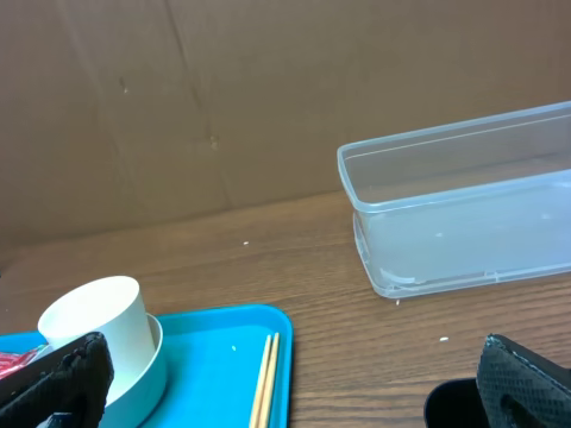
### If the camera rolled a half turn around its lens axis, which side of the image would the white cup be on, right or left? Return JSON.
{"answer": "right"}

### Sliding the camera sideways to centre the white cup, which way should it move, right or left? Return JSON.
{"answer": "left"}

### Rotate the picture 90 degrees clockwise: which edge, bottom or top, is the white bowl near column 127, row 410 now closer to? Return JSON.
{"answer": "top"}

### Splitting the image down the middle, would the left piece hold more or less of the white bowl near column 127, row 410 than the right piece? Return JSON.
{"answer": "more"}

